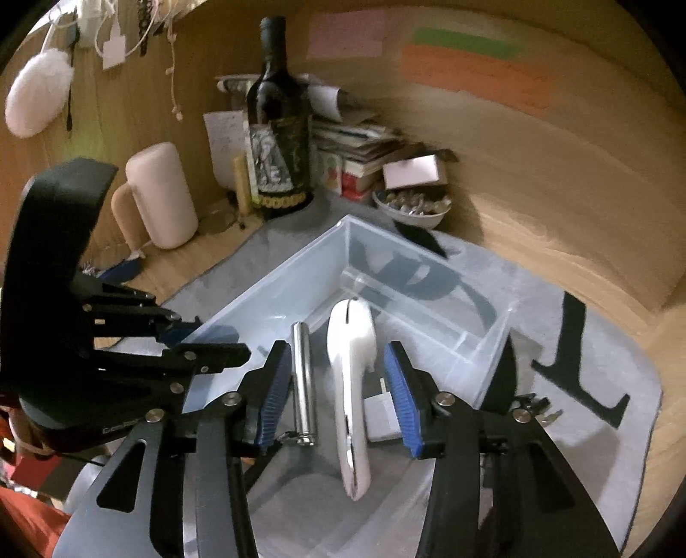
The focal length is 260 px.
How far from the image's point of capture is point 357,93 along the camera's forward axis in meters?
0.34

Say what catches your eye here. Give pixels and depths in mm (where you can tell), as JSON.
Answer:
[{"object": "pink container", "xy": [160, 195], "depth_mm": 281}, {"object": "clear plastic organizer box", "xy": [274, 283]}, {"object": "silver metal tube", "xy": [303, 378], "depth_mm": 189}, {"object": "dark wine bottle", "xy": [279, 142], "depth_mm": 256}]

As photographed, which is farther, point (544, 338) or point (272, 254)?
point (272, 254)

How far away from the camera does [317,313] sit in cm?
25.1

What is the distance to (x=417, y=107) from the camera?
11.81 inches

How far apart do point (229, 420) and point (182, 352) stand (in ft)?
0.27

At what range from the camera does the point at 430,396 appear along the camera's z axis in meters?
0.08

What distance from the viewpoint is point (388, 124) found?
34.5 centimetres

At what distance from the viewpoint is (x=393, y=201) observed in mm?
322

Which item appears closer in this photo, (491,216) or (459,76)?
(459,76)

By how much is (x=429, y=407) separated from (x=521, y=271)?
30.5 cm

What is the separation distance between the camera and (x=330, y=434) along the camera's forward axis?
0.17 metres

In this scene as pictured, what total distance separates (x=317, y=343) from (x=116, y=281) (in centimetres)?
30.1

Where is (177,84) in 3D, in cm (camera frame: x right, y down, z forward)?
(-23.9, -30.3, 25.5)

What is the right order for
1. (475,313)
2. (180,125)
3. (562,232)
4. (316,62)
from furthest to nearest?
(316,62) > (180,125) > (562,232) > (475,313)

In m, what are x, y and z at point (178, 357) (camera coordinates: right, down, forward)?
(-0.084, 0.037, 0.119)

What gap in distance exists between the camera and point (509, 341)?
0.22 metres

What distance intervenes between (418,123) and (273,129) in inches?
8.19
